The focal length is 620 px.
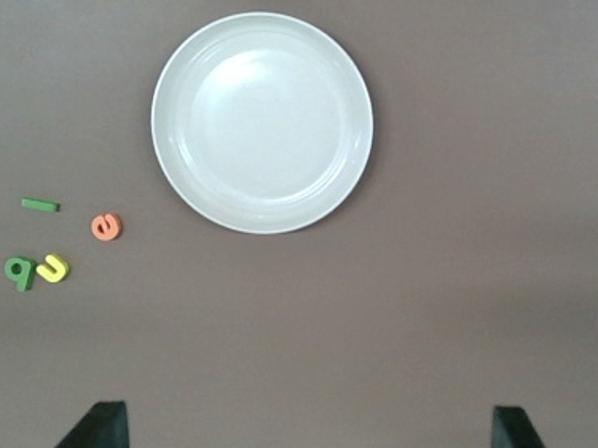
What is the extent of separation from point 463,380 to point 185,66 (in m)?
0.405

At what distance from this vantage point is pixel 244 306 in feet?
2.039

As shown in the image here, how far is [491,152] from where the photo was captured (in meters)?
0.566

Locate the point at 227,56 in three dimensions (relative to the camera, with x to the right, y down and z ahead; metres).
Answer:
(-0.065, -0.153, 0.563)

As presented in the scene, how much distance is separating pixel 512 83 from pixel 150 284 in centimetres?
39.8

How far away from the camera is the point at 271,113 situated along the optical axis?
573mm

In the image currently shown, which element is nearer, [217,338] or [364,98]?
[364,98]

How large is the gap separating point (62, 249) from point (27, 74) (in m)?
0.169

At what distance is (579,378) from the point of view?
1.985 ft

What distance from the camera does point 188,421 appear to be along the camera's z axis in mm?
653

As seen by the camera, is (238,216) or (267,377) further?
(267,377)

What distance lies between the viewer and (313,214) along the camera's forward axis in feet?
1.885

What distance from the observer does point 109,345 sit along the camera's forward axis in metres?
0.643

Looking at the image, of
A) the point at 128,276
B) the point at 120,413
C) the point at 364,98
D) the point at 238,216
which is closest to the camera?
the point at 120,413

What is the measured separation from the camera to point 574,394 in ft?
1.998

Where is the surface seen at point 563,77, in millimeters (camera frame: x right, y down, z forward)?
(245, -136, 545)

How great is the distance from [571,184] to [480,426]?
10.32 inches

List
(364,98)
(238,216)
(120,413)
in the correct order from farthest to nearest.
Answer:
(238,216), (364,98), (120,413)

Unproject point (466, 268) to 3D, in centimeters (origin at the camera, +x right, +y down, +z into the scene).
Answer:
(16.3, 4.3, 59.2)

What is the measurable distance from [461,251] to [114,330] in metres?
0.354

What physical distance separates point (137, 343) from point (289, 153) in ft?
0.809

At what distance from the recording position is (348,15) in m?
0.552
